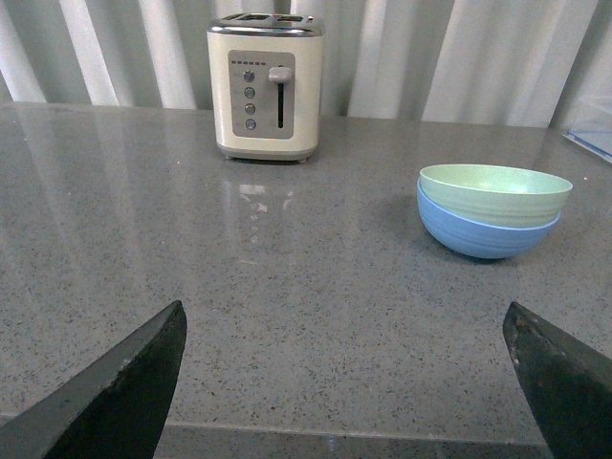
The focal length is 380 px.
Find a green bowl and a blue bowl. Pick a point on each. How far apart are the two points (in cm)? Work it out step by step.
Green bowl: pixel (493, 195), depth ≈ 31.2 cm
Blue bowl: pixel (470, 238), depth ≈ 34.1 cm
Gap in the image plane ≈ 3.6 cm
Depth gap = 34.1 - 31.2 = 2.9 cm
Straight-line distance = sqrt(gap in the image plane^2 + depth gap^2) = sqrt(3.6^2 + 2.9^2) = 4.6 cm
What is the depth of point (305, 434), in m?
0.223
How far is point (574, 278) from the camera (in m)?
0.358
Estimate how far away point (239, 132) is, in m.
0.525
